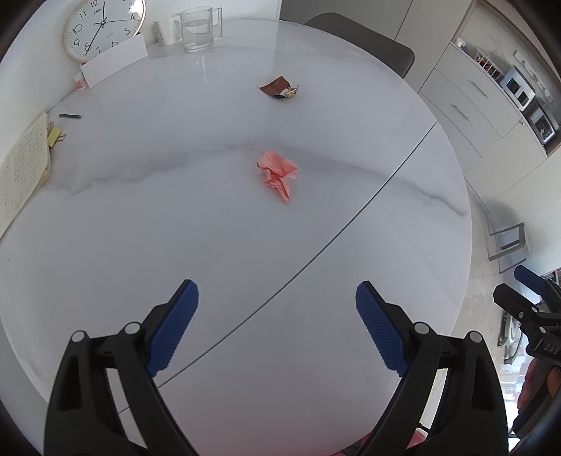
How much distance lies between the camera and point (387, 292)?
0.232m

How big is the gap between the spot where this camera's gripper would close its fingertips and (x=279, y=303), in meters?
0.095

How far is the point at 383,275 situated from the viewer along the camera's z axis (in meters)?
0.238

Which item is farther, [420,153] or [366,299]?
[420,153]

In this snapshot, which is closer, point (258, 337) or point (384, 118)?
point (258, 337)

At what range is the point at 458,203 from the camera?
0.999 feet

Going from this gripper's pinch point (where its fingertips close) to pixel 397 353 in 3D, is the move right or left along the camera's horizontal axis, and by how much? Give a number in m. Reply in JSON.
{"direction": "right", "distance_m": 0.047}

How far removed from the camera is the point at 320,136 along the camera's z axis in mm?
304

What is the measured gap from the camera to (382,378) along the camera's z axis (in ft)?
0.631

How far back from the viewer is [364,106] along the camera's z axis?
0.357m

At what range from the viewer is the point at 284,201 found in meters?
0.256

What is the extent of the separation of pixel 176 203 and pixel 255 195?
98mm

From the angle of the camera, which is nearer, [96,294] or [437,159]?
[96,294]

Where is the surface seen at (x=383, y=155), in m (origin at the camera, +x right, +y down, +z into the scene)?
(0.175, -0.120, 0.310)

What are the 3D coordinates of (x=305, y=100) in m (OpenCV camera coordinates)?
(0.051, -0.226, 0.335)

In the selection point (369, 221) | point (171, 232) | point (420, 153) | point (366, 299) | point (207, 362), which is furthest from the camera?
point (420, 153)

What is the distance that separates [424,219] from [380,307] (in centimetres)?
26.7

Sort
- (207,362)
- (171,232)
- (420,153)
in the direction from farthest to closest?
(420,153)
(171,232)
(207,362)

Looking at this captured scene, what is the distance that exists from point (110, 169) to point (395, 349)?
1.227ft

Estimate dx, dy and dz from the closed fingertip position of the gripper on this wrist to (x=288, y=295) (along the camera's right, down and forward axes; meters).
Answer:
(0.012, 0.036, 0.089)

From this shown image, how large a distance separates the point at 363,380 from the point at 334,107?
0.423 m

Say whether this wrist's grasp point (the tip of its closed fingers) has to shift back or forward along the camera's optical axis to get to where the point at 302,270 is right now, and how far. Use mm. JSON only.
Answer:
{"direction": "forward", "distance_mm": 100}

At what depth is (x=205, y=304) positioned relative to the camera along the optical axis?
0.205m

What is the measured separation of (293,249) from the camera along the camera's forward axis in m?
0.238

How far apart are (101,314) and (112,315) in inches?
0.76

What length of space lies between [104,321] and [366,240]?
33.9 cm

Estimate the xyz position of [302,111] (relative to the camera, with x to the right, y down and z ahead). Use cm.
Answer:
(4.3, -19.6, 32.2)
